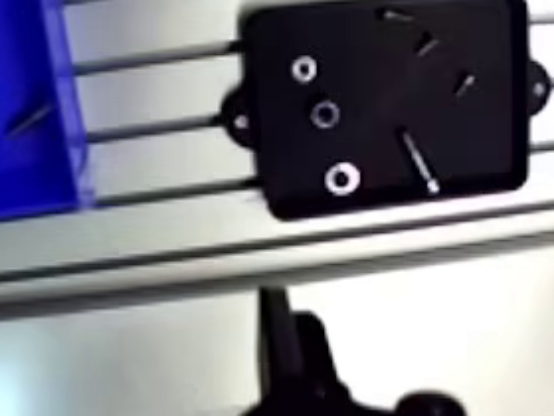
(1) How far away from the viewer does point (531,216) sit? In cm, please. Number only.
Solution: 58.8
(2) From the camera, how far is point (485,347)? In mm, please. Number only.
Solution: 617
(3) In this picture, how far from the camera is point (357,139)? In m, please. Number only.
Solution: 0.539
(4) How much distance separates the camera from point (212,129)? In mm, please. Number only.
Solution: 530
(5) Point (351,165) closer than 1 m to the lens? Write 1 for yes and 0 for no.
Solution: 1
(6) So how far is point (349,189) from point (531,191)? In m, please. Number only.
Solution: 0.151
